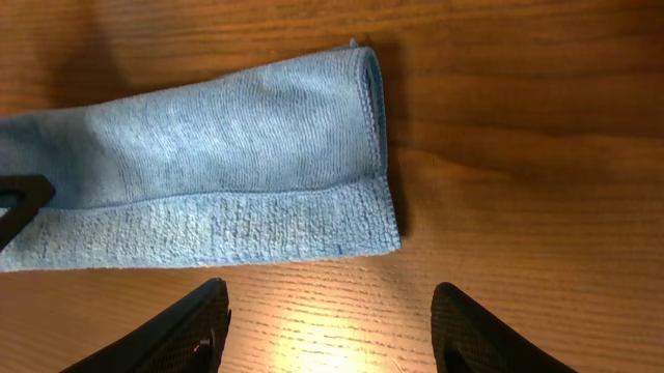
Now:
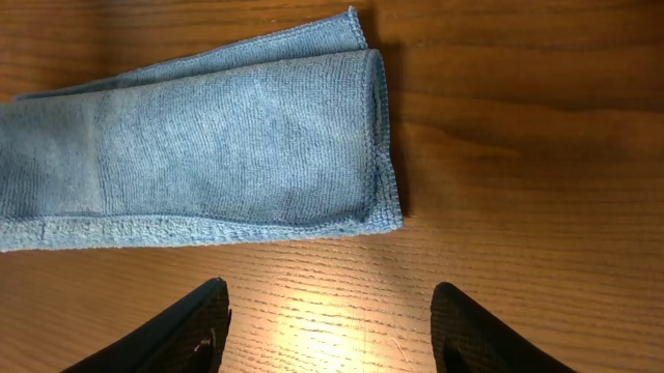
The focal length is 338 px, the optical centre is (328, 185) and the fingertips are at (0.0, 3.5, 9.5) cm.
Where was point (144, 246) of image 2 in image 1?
[147, 266]
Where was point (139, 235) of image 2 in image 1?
[143, 255]
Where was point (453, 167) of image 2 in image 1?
[449, 190]
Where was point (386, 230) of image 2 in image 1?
[384, 252]
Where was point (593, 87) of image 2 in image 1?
[579, 113]
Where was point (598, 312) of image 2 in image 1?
[593, 331]
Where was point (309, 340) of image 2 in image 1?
[311, 362]
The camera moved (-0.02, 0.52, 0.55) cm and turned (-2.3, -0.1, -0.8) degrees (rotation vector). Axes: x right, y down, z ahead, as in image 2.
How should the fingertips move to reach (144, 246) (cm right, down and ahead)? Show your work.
In image 1: (147, 266)
Lens distortion: small
Corrected for the turn = (147, 266) rotated by (2.3, 0.1, 0.8) degrees = (148, 249)
Shift in x = 148 - 144 = 4 px, too small to triangulate
Estimated depth: about 20.4 cm
Right of the camera = (x - centre x) * depth / focal length = (144 - 328) * 20.4 / 338 = -11.1 cm
Down from the camera = (y - centre y) * depth / focal length = (246 - 185) * 20.4 / 338 = 3.7 cm
Offset = (right, down, depth) - fingertips = (-11.1, 3.7, 20.4) - (0.0, 3.5, 9.5) = (-11.1, 0.2, 10.9) cm
Is that point where the fingertips would close? no
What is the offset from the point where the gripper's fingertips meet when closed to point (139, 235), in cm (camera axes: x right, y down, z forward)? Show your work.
In image 1: (143, 255)
Lens distortion: small
Corrected for the turn = (143, 255) rotated by (2.3, 0.1, 0.8) degrees = (144, 238)
Shift in x = 144 - 139 = 5 px, too small to triangulate
Estimated depth: about 20.0 cm
Right of the camera = (x - centre x) * depth / focal length = (139 - 328) * 20.0 / 338 = -11.2 cm
Down from the camera = (y - centre y) * depth / focal length = (235 - 185) * 20.0 / 338 = 3.0 cm
Offset = (right, down, depth) - fingertips = (-11.2, 3.0, 20.0) - (0.0, 3.5, 9.5) = (-11.2, -0.5, 10.5) cm
Is that point where the fingertips would close? no
